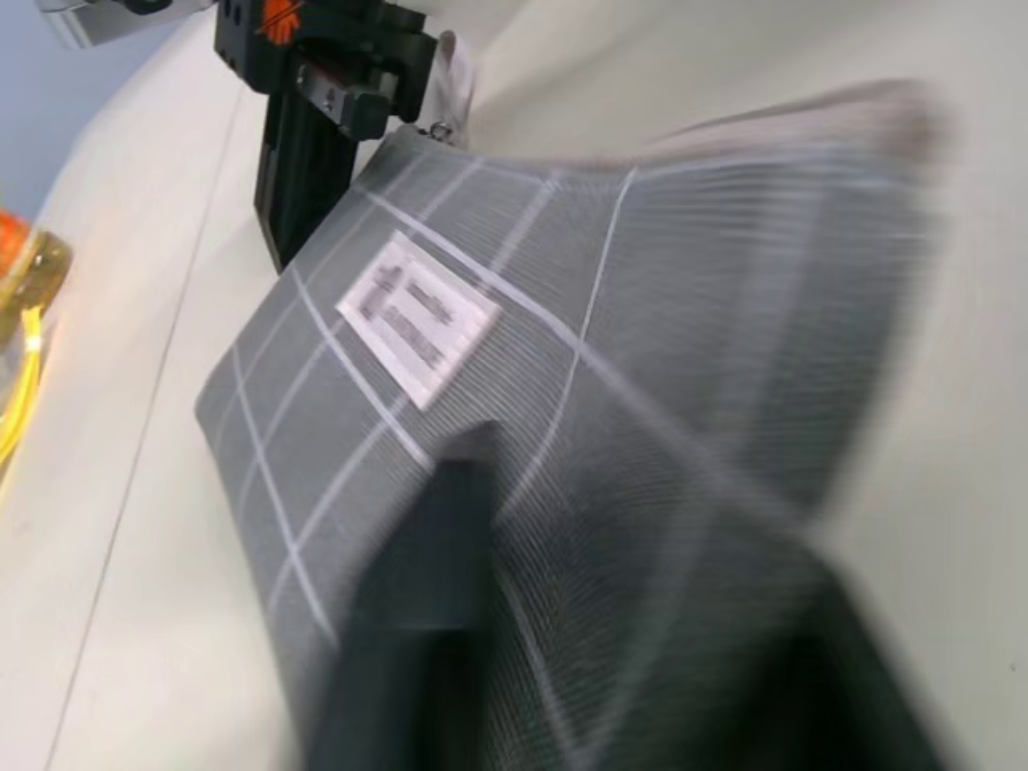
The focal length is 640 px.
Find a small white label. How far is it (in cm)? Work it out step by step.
Location: (420, 317)
Opposite edges: (379, 360), (449, 272)
Size in the image = √((449 − 379)² + (360 − 272)²) = 112 px
Actual size ≈ 2.5 cm
Depth = focal length × actual size ÷ size in the image = 640 × 2.5 ÷ 112 = 14.3 cm
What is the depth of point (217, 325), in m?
0.266
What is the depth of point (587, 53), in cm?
18.9
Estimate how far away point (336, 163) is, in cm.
20.7
